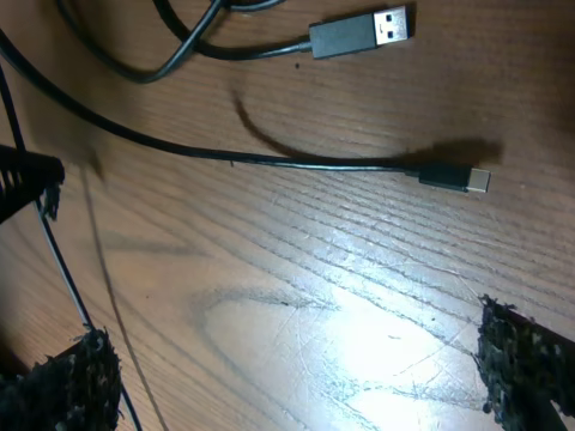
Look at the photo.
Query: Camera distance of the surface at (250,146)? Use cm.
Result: 19.7 cm
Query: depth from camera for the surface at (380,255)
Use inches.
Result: 6.9 in
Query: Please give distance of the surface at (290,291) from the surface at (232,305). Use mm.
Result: 41 mm
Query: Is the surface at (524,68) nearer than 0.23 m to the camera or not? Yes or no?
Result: yes
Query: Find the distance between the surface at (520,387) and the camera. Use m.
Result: 0.073 m
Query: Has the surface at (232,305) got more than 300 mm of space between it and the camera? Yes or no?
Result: no
